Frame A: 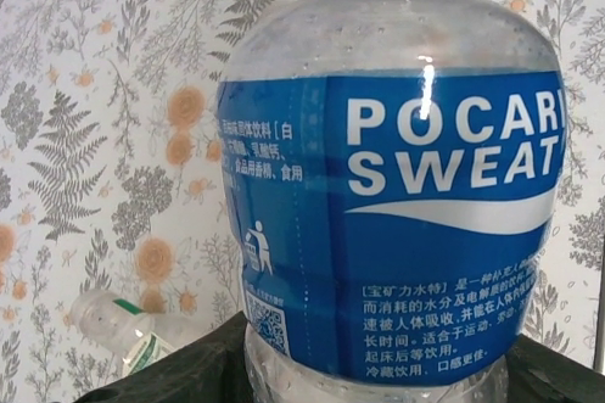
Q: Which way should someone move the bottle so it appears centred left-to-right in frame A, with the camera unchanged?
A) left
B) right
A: B) right
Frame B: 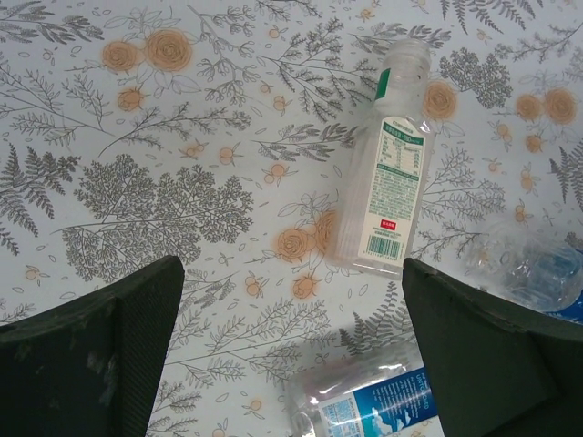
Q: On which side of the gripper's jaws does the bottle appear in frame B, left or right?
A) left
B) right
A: B) right
